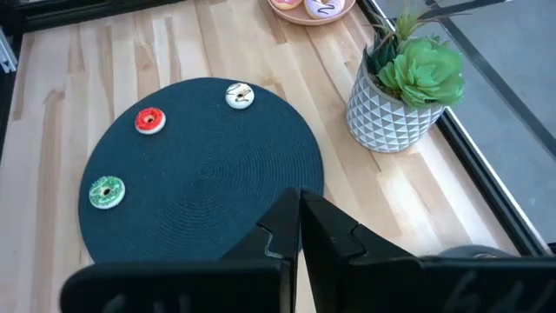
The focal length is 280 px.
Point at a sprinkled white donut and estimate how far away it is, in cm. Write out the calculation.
Location: (240, 95)
Endpoints: (226, 96), (254, 96)
Size in the image = 254 - 226 = 28 px
Actual size ≈ 4.8 cm
Depth = focal length * actual size / size in the image = 280 * 4.8 / 28 = 48.0 cm
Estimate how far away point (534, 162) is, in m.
1.38
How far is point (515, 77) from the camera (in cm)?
161.9
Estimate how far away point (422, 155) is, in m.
0.46
